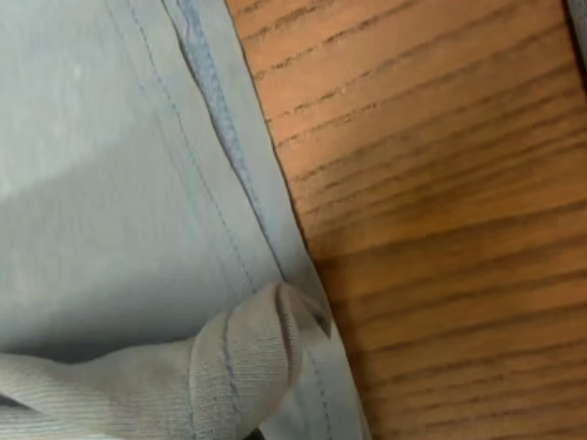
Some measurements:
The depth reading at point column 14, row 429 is 6.4 inches.
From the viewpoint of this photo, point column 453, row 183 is 5.9 inches away.
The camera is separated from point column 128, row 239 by 6.3 inches.
